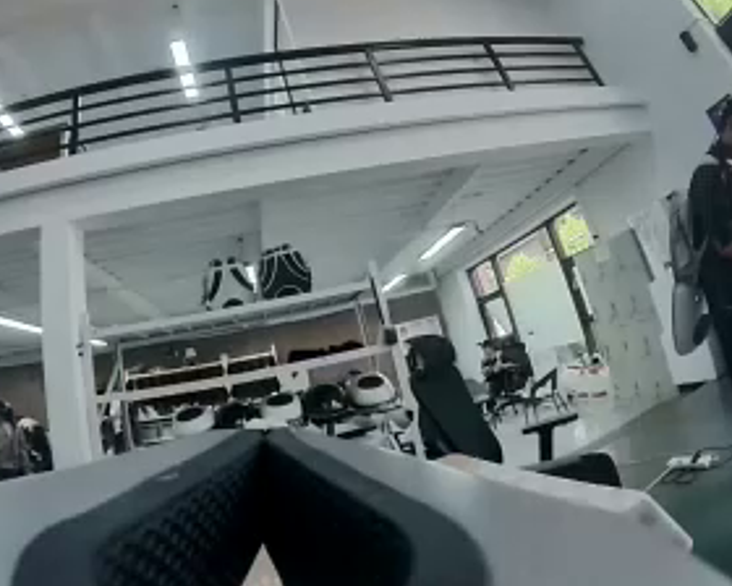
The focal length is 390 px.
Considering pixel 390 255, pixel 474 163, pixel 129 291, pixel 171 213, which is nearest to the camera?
pixel 171 213

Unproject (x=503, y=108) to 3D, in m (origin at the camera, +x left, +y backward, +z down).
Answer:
(-1.137, -2.950, -1.414)

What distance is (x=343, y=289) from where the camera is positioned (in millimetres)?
2580

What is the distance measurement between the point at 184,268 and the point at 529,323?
4.806 meters

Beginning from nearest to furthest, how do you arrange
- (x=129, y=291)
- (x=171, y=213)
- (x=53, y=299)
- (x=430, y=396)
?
(x=430, y=396) < (x=53, y=299) < (x=171, y=213) < (x=129, y=291)

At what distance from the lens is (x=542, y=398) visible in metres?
4.721

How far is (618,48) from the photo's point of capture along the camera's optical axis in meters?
3.399

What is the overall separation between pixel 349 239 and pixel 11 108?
12.558ft

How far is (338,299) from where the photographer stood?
2937 mm

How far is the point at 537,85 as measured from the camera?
351.8 centimetres

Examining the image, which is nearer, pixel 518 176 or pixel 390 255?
pixel 518 176

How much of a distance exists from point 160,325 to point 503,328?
5372 millimetres

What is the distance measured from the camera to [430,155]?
2.786 meters

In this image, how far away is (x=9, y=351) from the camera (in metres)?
5.089

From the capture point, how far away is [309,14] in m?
3.265

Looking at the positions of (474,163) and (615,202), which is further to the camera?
(615,202)

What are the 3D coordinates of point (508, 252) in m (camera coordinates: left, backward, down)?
(-2.166, -6.030, -0.577)

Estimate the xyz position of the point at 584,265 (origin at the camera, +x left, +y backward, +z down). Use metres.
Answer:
(-2.376, -4.221, -0.247)

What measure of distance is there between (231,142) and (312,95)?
3.311ft

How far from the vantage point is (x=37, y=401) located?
205.83 inches

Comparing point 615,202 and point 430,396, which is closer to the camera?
point 430,396

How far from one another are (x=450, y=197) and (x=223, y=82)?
2.395 m

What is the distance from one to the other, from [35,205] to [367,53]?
295.9 cm
